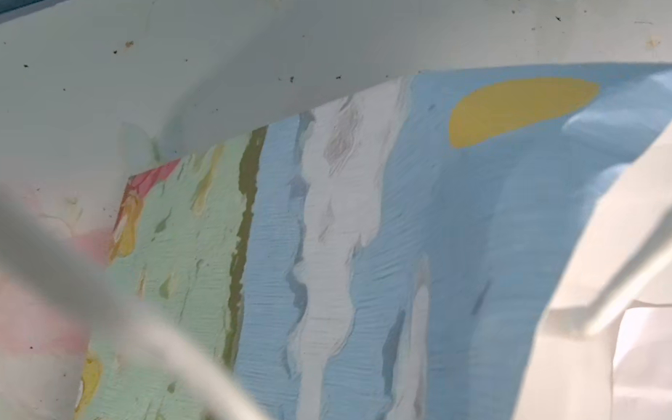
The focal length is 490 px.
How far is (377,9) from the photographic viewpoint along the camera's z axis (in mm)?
411

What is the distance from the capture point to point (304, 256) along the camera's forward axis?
15.2 cm

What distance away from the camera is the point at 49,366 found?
12.75 inches

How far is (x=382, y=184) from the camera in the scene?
138 millimetres

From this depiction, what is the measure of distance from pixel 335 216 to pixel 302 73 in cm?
26.0

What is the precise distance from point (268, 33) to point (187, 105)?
0.255 ft

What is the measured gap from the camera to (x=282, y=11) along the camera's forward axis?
0.407 meters

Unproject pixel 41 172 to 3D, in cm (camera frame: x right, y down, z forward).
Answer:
(-19.0, -1.8, 36.4)

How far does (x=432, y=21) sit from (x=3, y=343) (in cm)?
36.4

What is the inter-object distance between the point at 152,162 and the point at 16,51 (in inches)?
4.42

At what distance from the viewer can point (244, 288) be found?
16.7 centimetres

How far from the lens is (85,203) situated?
1.175 feet

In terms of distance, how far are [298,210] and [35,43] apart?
311mm

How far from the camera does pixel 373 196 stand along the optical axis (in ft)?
0.458

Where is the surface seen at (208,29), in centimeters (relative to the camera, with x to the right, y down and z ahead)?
(-8.7, -11.5, 40.0)

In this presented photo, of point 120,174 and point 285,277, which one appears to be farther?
point 120,174

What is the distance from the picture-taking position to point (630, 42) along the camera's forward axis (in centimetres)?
41.2

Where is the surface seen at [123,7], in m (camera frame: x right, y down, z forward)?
(-0.144, -0.125, 0.402)

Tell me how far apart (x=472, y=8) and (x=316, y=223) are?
322mm
